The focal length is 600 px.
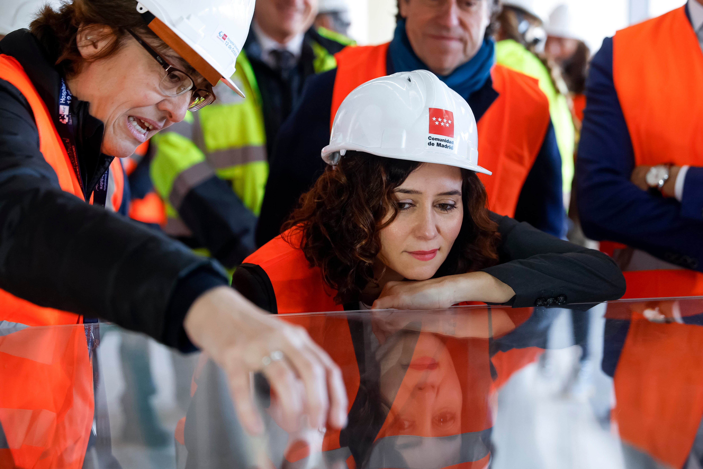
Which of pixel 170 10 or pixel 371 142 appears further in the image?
pixel 371 142

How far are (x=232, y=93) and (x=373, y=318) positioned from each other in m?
1.98

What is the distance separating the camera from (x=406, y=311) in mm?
1385

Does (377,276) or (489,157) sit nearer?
(377,276)

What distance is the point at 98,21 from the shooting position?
1241 millimetres

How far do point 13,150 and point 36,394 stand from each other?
352 millimetres

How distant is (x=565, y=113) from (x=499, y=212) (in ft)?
4.19

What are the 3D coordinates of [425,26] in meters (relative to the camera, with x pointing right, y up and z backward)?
(0.28, 0.79, -2.28)

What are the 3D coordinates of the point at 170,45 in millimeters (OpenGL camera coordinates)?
(-374, 390, -1241)

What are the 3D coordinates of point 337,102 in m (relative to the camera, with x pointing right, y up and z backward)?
(-0.05, 0.49, -2.26)

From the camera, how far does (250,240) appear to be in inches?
118

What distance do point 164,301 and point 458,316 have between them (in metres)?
0.82

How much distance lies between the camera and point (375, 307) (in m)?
1.50

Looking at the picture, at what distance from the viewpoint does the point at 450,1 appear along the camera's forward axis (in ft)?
7.38

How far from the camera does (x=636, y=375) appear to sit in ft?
2.92

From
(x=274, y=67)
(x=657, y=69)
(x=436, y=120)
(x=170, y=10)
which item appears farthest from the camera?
(x=274, y=67)

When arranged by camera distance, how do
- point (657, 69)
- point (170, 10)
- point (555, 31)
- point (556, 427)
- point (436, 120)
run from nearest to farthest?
1. point (556, 427)
2. point (170, 10)
3. point (436, 120)
4. point (657, 69)
5. point (555, 31)

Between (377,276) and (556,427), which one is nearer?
(556,427)

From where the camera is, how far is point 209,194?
289 cm

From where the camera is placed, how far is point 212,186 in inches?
114

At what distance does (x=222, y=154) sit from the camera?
9.83ft

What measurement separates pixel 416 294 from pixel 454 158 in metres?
0.38

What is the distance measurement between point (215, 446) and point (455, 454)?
0.29m
